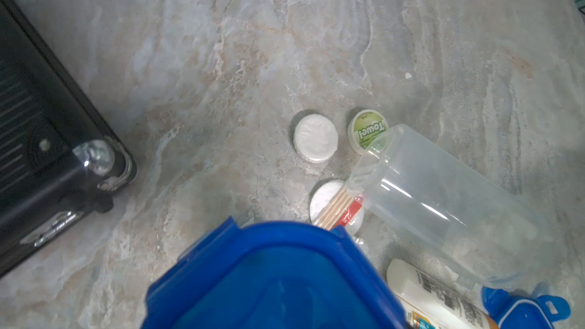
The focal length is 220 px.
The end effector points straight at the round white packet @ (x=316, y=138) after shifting 1.6 in right and 1.4 in up.
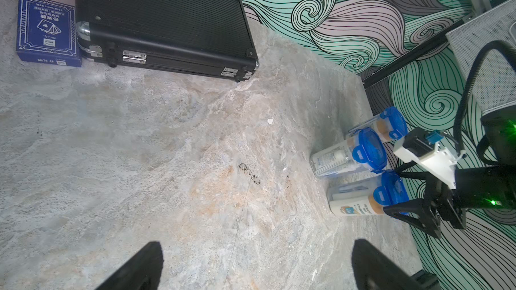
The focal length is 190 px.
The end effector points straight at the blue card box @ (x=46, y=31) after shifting 11.5 in left and 3.6 in up.
